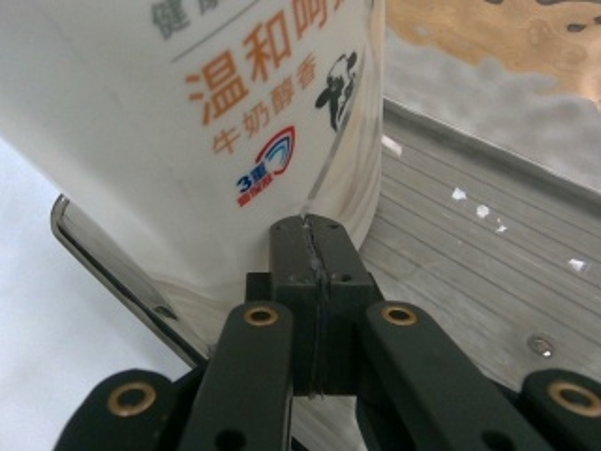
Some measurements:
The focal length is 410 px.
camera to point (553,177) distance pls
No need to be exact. approx. 183 millimeters
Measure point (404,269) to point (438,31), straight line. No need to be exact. approx. 97 millimeters
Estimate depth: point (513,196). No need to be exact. approx. 181 millimeters
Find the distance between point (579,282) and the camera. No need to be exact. approx. 161 millimeters
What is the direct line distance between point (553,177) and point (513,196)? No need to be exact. approx. 19 millimeters
